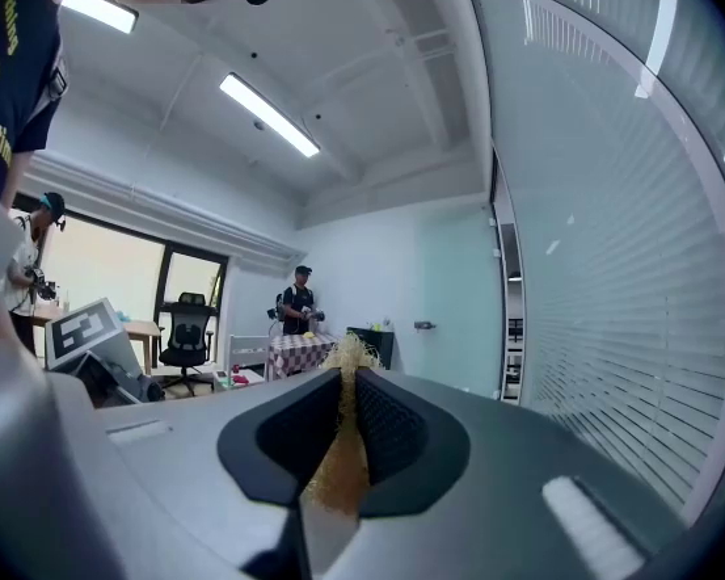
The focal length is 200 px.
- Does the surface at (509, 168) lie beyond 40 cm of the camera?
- yes
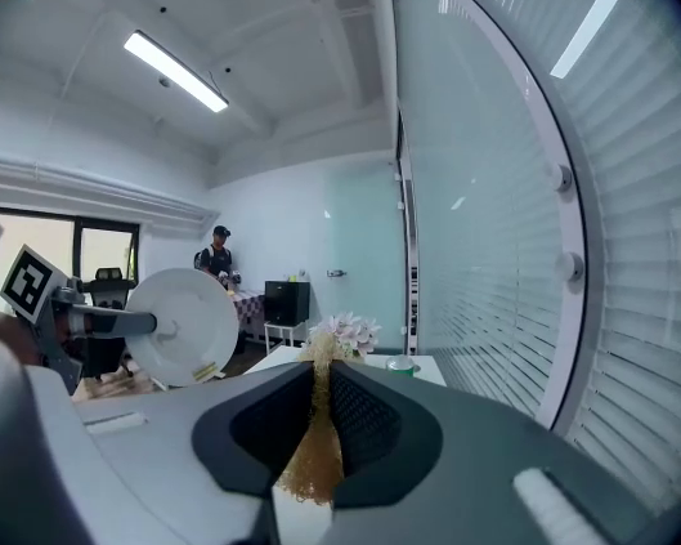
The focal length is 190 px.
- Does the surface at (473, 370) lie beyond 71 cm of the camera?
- no
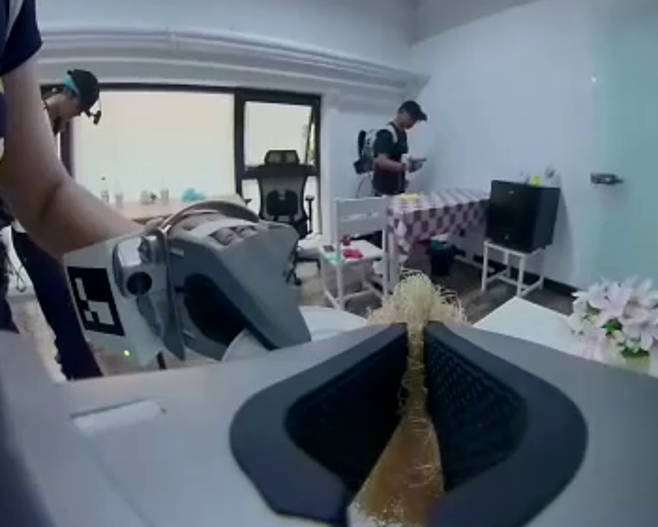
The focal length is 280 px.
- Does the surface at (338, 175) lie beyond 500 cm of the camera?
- no
